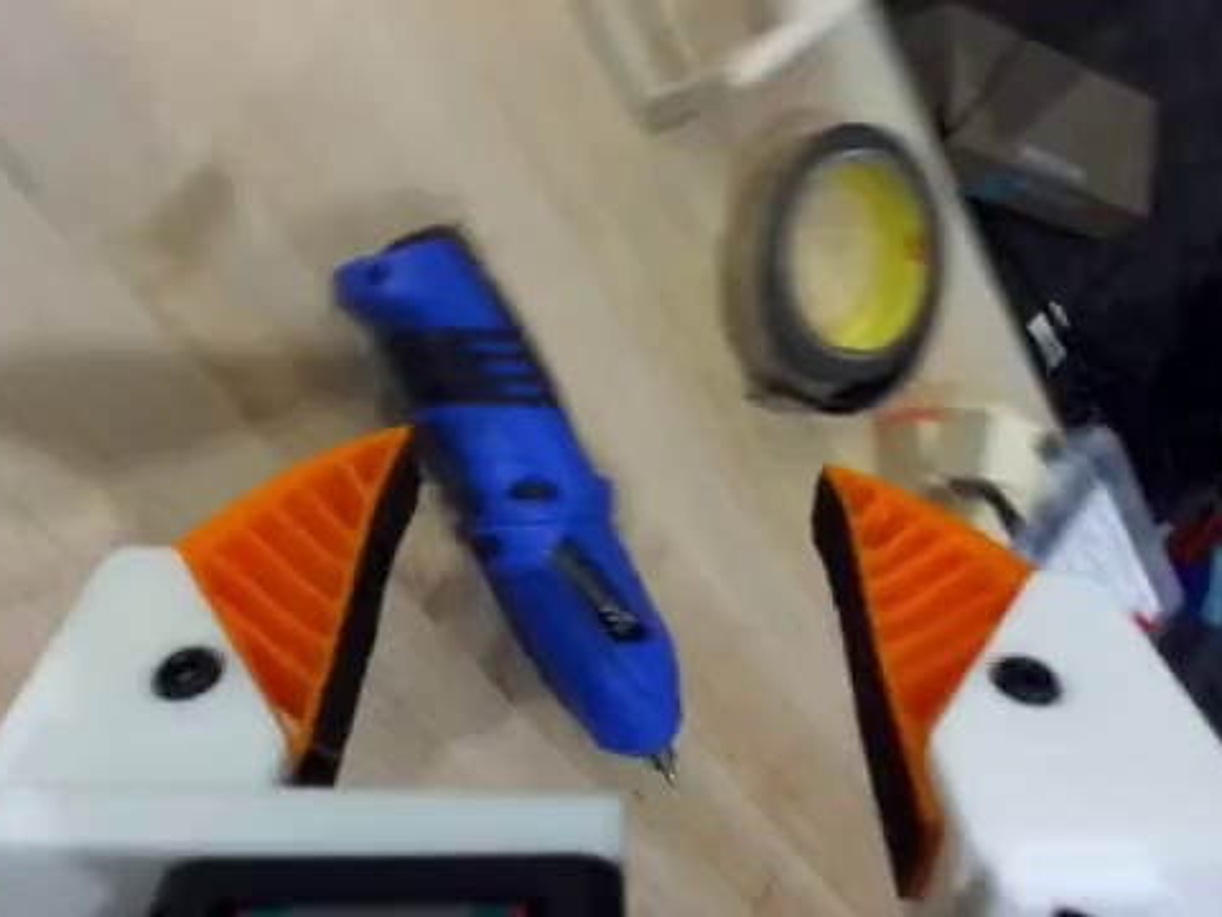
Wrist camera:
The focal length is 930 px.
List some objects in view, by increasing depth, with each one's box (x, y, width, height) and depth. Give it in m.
1. blue electric screwdriver: [336, 227, 344, 555]; 0.299 m
2. black tape roll: [728, 125, 217, 288]; 0.367 m
3. cardboard box: [899, 3, 257, 234]; 1.597 m

